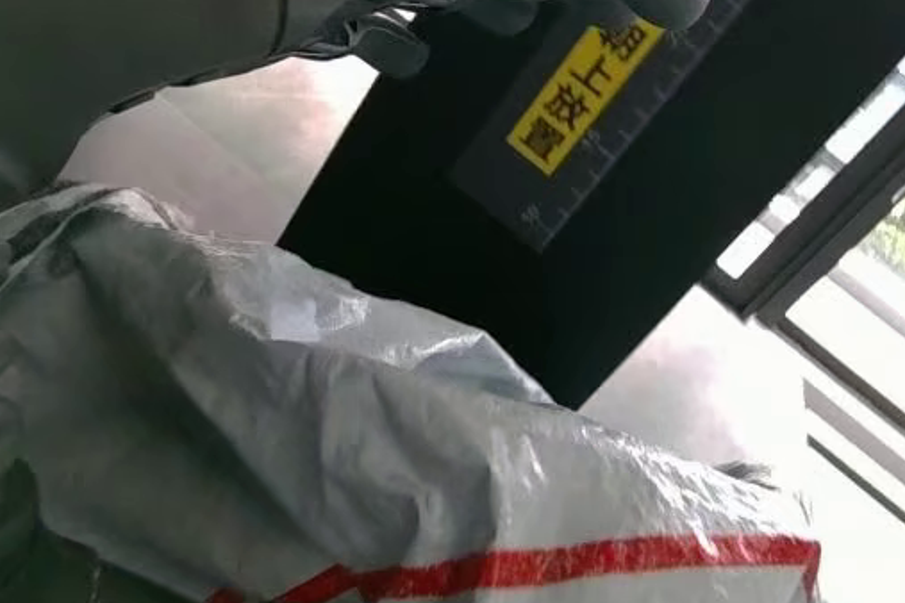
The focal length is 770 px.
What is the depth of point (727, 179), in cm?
25.7
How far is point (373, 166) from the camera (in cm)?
30.6
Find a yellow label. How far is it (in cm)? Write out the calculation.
Position in the image: (607, 52)
Endpoints: (560, 68), (606, 104)
Size in the image = sqrt((606 - 560)^2 + (104 - 68)^2) = 58 px
Real size ≈ 2.1 cm
Distance from the camera = focal length * real size / size in the image = 770 * 2.1 / 58 = 27.9 cm
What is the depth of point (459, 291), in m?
0.305
